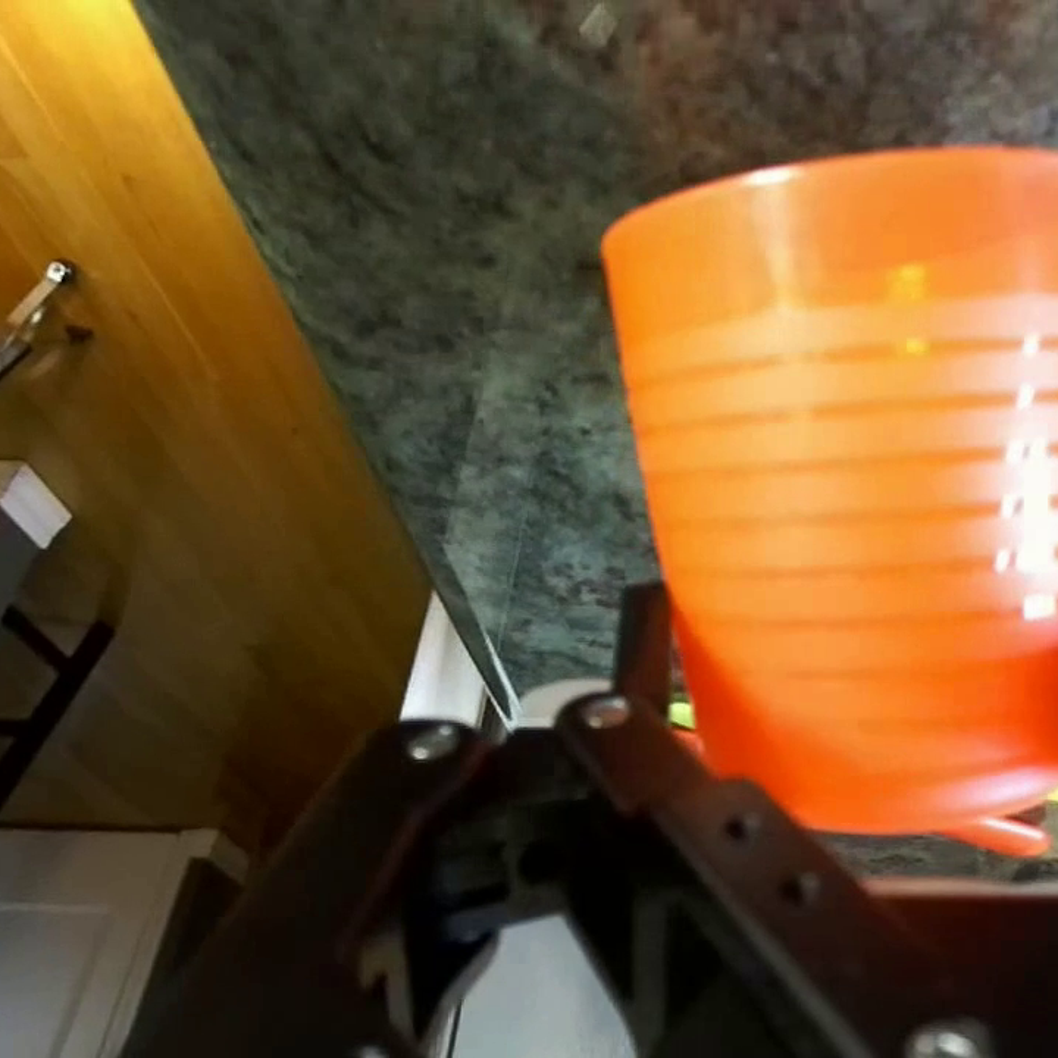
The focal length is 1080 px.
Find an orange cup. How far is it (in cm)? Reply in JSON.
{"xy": [864, 299], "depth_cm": 12.3}
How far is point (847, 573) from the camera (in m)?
0.134
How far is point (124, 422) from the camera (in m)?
1.757
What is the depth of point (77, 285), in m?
1.512
